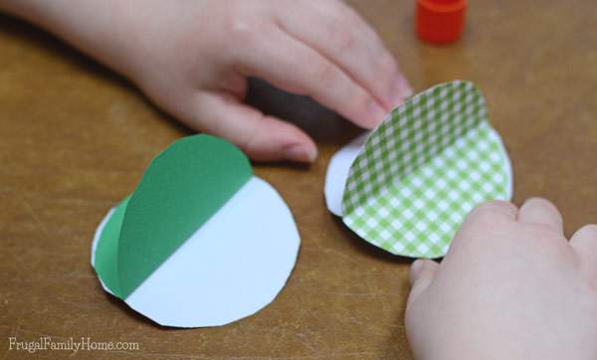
Q: The paper craft ornament seen at (197, 239) — how wide is it in reality?
1. 13.8 cm
2. 26.7 cm
3. 7.1 cm
4. 51.6 cm
A: 3
Q: The green gingham patterned paper seen at (426, 172) is how far from the white paper circle seen at (225, 264)?
1. 12.1 cm
2. 8.4 cm
A: 2
Q: What is the real-world size of the green gingham patterned paper seen at (426, 172) at its longest?
1. 6.7 cm
2. 10.5 cm
A: 1
